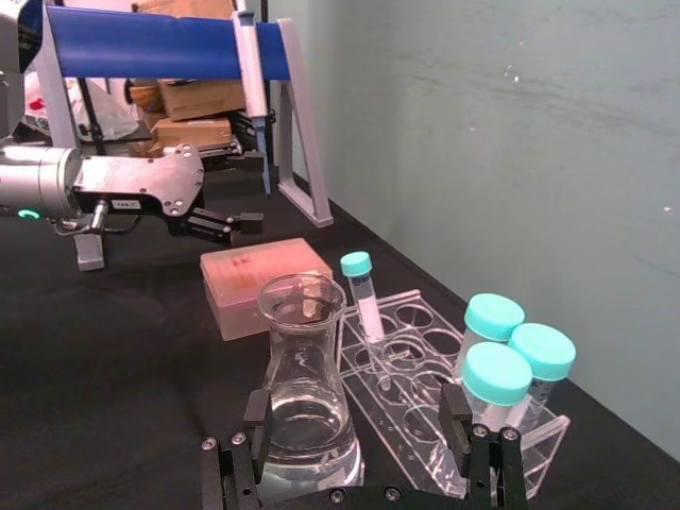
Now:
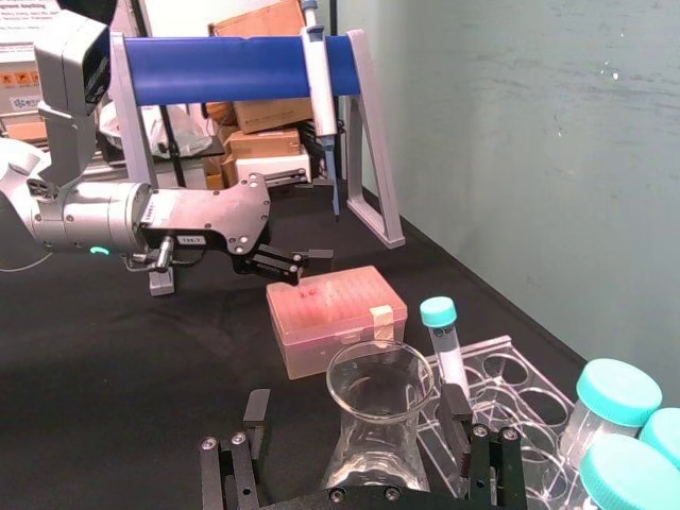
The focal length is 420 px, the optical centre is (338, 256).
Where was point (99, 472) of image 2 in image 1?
[32, 430]
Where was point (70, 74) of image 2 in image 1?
[4, 30]
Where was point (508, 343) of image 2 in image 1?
[418, 296]
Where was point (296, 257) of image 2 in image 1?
[229, 219]
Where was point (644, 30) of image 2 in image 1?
[536, 40]
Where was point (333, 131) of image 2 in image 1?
[264, 113]
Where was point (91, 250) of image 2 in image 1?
[20, 213]
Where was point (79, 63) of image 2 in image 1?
[14, 18]
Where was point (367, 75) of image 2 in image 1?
[295, 62]
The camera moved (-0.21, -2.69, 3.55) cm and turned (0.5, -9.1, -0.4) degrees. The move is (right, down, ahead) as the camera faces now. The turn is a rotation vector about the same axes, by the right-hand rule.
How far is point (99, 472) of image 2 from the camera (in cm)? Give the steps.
In image 1: (32, 430)
Lens distortion: small
With the camera's turn undone = (32, 430) rotated by (-0.5, 9.1, 0.4) degrees = (122, 416)
Disparity in y = 416 − 472 = -56 px
Pixels from centre = 416 − 256 = 160 px
Depth = (focal length × move down − pixels from centre × move ahead) / disparity = (420 × (-2.69) − 160 × 3.55) / (-56) = (-1129.8 − 568) / (-56) = -1697.8 / (-56) = 30.3 cm
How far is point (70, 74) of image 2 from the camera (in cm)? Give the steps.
In image 1: (4, 30)
Lens distortion: small
With the camera's turn undone = (4, 30) rotated by (-0.5, 9.1, 0.4) degrees = (104, 55)
Disparity in x = 104 − 70 = 34 px
Pixels from centre = 104 − 338 = -234 px
Depth = (focal length × move right − pixels from centre × move ahead) / disparity = (420 × (-0.21) − (-234) × 3.55) / 34 = (-88.2 − (-830.7)) / 34 = 742.5 / 34 = 21.8 cm
